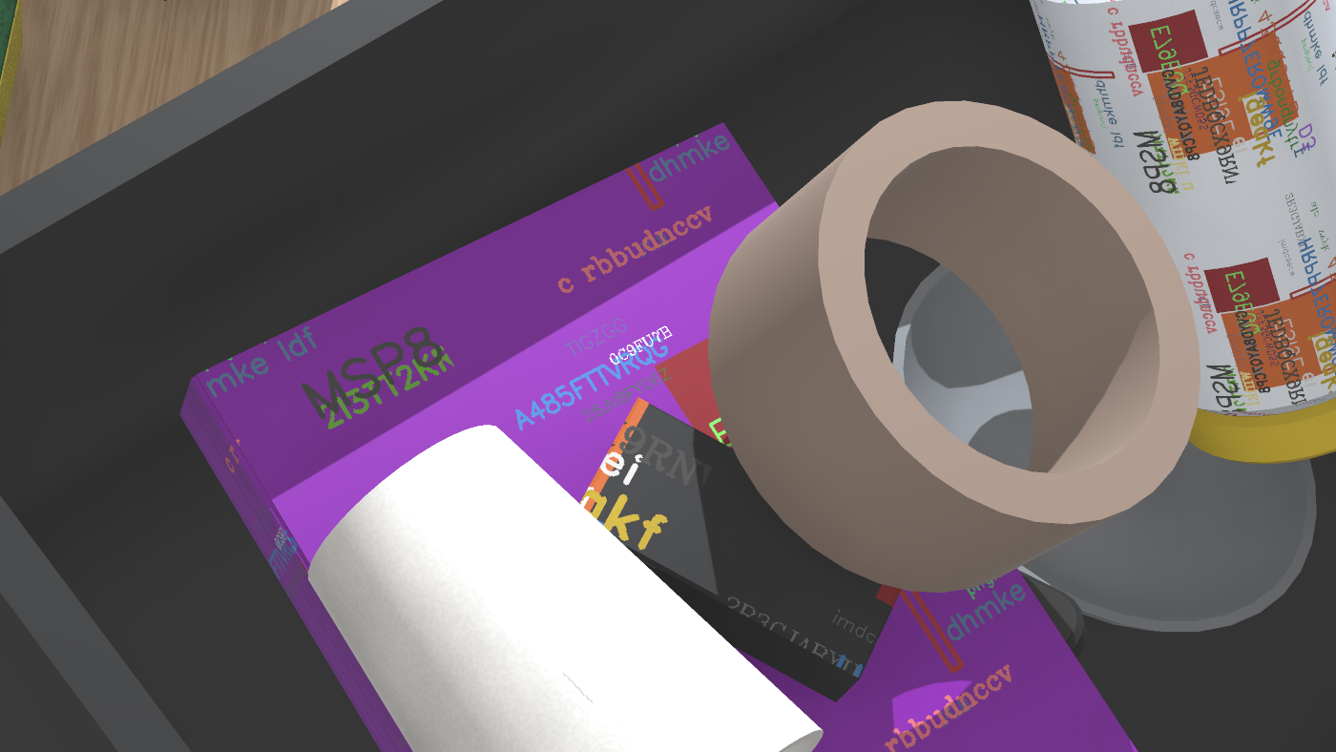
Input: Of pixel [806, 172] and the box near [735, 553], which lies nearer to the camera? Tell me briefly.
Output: the box near [735, 553]
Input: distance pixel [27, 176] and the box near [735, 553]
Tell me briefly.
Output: Close to 9.9 inches.
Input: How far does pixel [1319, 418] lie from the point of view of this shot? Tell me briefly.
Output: It's about 24.4 inches away.
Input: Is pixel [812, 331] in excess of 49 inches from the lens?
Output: no
